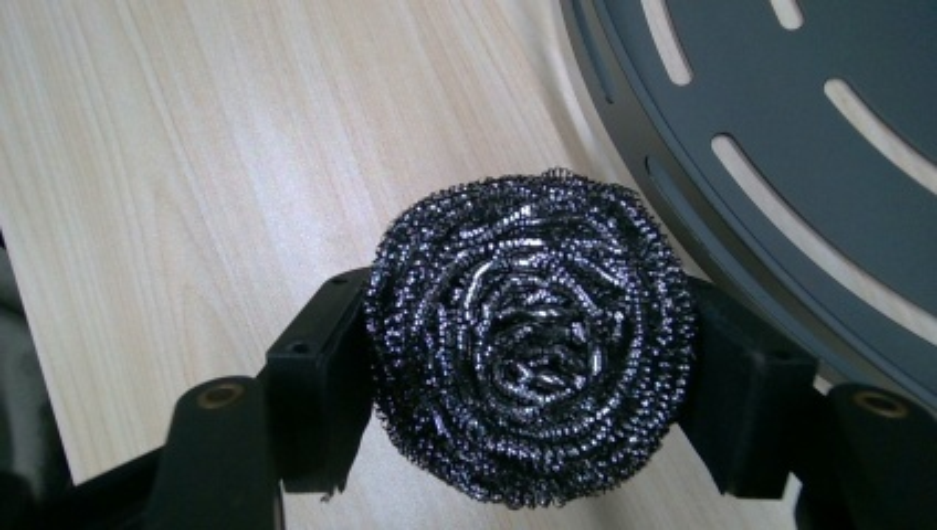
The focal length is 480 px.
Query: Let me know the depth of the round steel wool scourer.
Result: approx. 6.3 centimeters
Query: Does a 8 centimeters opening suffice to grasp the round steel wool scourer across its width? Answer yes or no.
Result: yes
